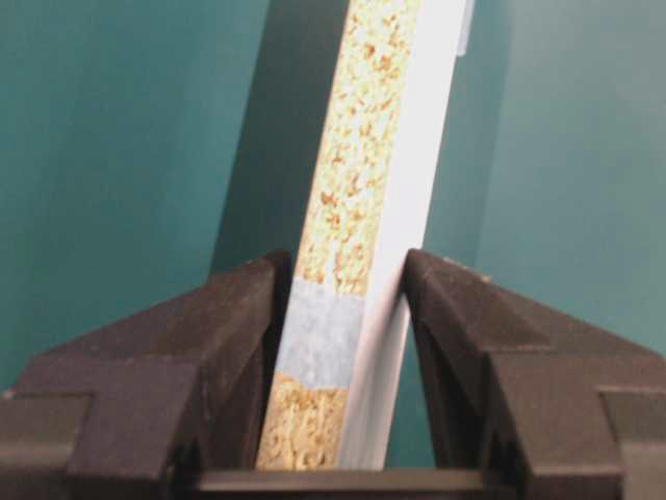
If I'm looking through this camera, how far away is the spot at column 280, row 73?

213 mm

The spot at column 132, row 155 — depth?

223 mm

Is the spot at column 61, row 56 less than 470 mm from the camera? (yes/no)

Yes

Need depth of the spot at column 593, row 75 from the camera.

187 mm

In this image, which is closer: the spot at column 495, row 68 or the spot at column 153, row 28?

The spot at column 495, row 68

